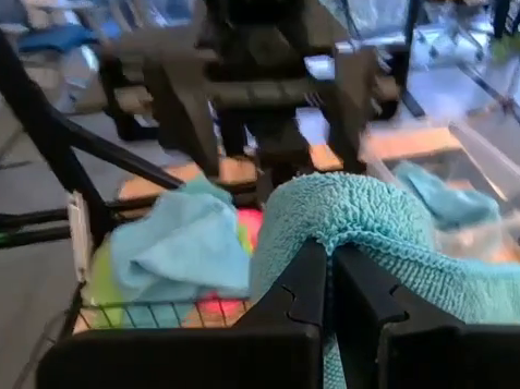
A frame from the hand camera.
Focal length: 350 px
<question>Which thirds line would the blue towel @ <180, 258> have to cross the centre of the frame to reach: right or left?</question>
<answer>right</answer>
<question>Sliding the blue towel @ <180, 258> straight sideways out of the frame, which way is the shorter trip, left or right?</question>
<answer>left</answer>
